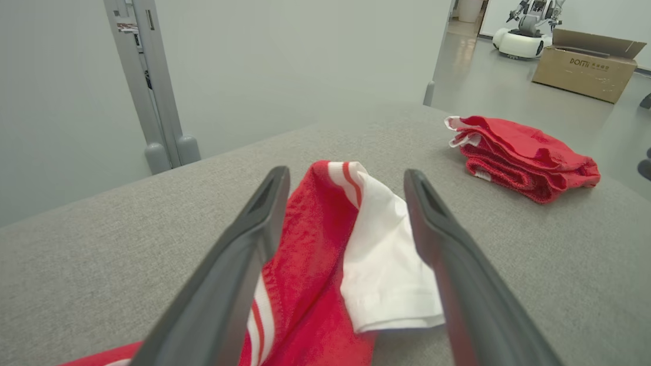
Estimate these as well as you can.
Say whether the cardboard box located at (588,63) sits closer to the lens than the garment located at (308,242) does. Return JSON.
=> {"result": false}
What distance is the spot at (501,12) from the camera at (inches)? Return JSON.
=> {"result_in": 141.5}
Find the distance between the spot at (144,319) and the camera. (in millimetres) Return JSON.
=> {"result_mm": 197}
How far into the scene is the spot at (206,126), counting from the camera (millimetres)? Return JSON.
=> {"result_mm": 692}
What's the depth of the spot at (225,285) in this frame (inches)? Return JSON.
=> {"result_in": 2.6}
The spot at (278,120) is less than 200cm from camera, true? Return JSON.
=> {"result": true}
